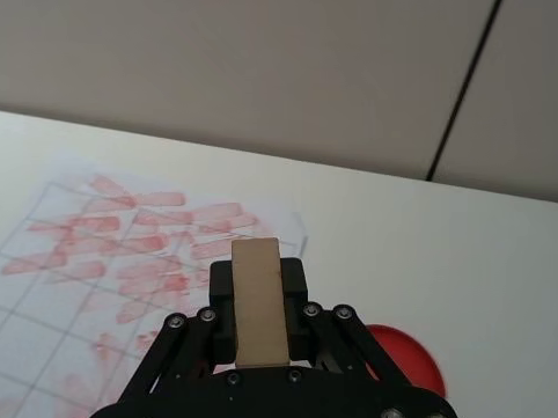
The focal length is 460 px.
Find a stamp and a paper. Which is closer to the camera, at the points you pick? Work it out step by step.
Stamp: at (257, 301), depth ~ 15.5 cm
Paper: at (94, 272), depth ~ 30.2 cm
Depths: 15.5 < 30.2
Answer: stamp
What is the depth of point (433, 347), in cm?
26.9
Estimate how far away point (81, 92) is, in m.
0.389
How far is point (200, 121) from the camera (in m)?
0.376
